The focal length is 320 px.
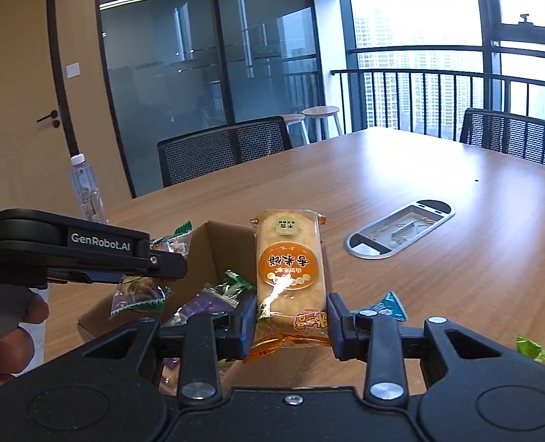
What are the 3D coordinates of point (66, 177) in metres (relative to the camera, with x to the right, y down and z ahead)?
(-1.339, -0.279, 1.763)

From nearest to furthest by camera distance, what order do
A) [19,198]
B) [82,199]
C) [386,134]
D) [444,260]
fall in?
[444,260], [82,199], [386,134], [19,198]

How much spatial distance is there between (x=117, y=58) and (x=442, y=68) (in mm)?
2133

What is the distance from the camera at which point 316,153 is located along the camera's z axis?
969 millimetres

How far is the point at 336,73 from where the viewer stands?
236.5cm

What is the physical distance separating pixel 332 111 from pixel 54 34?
6.566 ft

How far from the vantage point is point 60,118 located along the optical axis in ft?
5.336

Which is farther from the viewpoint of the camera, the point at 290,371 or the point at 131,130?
the point at 131,130

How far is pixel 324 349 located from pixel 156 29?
7.153 ft

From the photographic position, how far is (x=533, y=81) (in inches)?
43.63

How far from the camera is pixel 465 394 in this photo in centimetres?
4.8

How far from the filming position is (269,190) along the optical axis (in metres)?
0.746

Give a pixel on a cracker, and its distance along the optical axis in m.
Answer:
[289,277], 0.145 m

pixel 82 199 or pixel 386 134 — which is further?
pixel 386 134

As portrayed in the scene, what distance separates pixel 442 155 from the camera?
81.5 centimetres

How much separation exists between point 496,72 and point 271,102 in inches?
63.95

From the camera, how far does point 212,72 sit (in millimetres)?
2054

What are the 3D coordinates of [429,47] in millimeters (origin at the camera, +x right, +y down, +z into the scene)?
(1048, -1186, 1758)
